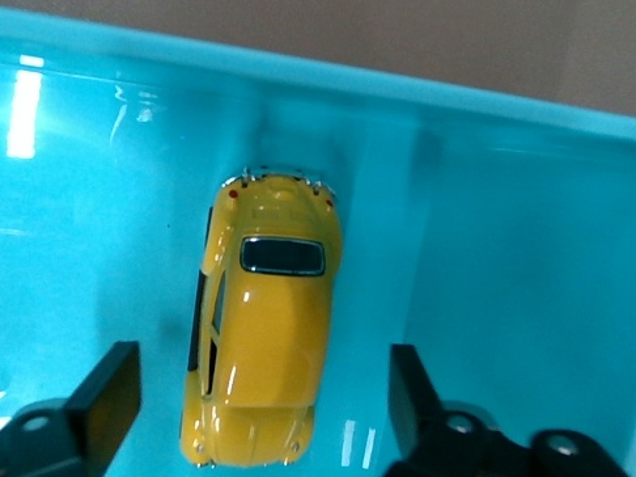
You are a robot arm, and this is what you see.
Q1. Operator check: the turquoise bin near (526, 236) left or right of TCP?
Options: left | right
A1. right

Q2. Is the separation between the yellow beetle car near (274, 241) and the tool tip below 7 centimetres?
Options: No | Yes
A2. Yes

